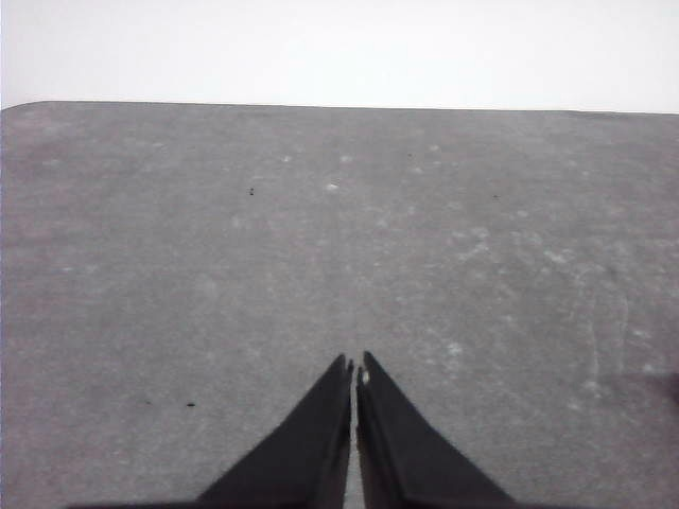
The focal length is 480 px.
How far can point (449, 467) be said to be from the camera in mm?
76

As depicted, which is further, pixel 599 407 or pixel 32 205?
pixel 32 205

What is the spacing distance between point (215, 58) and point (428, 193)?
370 mm

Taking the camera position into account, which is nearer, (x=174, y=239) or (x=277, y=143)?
(x=174, y=239)

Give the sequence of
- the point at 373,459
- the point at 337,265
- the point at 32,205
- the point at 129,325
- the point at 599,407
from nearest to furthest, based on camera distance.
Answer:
the point at 373,459, the point at 599,407, the point at 129,325, the point at 337,265, the point at 32,205

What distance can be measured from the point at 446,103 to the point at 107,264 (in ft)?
1.718

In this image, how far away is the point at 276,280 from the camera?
34.3cm

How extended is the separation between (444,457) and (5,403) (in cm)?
25.6

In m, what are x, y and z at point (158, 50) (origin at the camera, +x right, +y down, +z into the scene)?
(-0.256, -0.268, 0.638)

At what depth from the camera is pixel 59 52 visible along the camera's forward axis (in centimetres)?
63.1

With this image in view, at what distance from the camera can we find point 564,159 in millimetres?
564

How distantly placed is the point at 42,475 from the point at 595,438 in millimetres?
260

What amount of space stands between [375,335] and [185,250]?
0.550 feet

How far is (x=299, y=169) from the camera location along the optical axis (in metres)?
0.511

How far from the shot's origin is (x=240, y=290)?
332 millimetres

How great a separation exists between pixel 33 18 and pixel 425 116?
524 mm

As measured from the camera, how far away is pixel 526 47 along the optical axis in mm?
668

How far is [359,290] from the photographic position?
1.106 ft

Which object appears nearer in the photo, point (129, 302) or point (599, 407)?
point (599, 407)

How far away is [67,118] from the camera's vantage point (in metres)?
0.615

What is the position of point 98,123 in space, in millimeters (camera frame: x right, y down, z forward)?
(-318, -162, 604)

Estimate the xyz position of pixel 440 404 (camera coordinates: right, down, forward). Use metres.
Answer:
(0.046, 0.080, 0.256)

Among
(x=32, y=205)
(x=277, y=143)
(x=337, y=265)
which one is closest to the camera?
(x=337, y=265)
